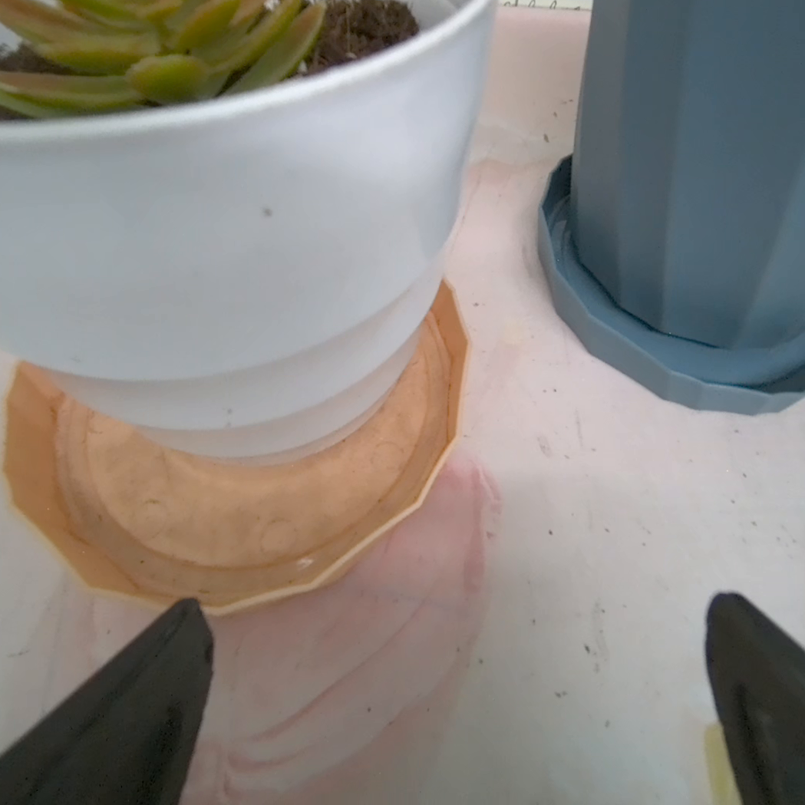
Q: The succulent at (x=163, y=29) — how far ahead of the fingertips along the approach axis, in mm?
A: Something like 49mm.
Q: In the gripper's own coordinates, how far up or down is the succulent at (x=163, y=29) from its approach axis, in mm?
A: In the tool frame, the vertical correction needed to align with the succulent at (x=163, y=29) is 92mm up.
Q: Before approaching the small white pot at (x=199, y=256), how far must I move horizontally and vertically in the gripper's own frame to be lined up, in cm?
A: The gripper should go 3.6cm to the left and 6.5cm up.
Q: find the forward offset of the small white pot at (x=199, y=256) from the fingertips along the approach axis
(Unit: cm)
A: Looks like 0.6cm.
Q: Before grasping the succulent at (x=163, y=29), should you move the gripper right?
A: No.
